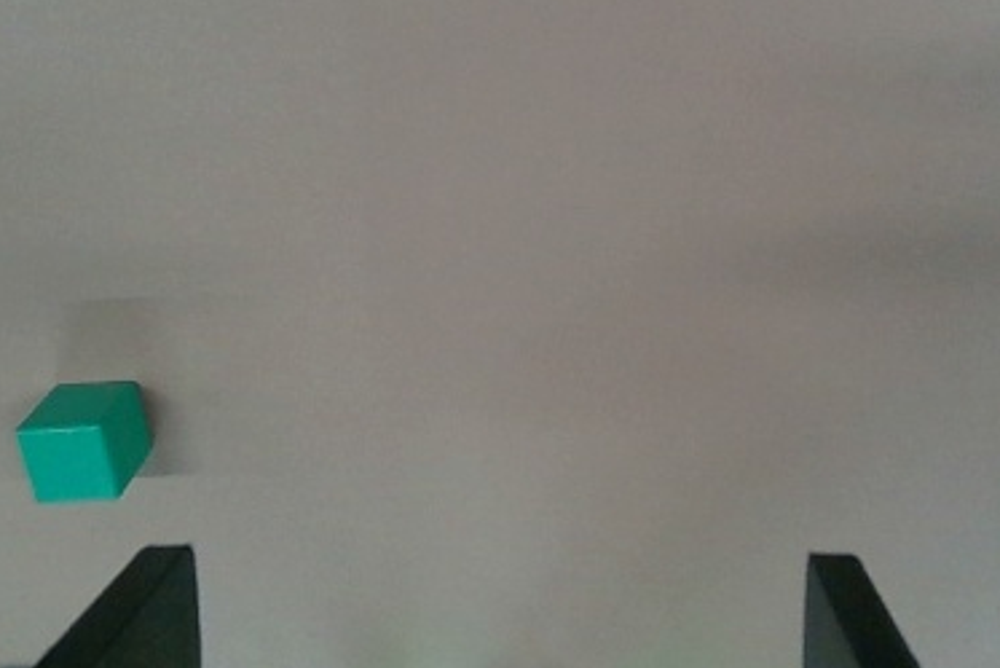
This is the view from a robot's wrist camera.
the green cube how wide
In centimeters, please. 7.1 cm
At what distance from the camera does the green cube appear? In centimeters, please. 56.2 cm
